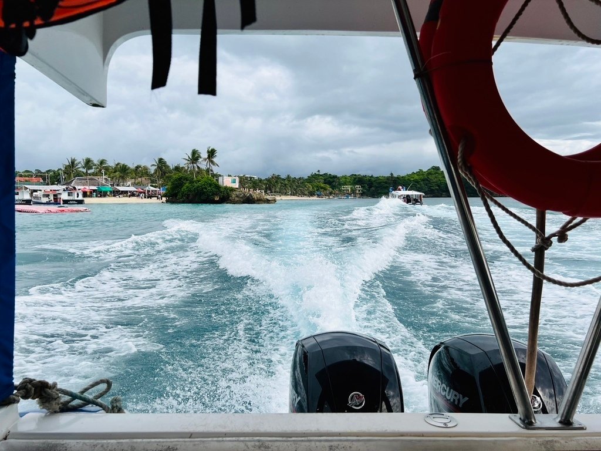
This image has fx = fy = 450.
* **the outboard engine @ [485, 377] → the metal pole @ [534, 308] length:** 0.34 m
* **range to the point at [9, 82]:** 1.81 m
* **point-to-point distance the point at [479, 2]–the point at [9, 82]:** 1.90 m
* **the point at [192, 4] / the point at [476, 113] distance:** 1.29 m
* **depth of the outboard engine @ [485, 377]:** 1.86 m
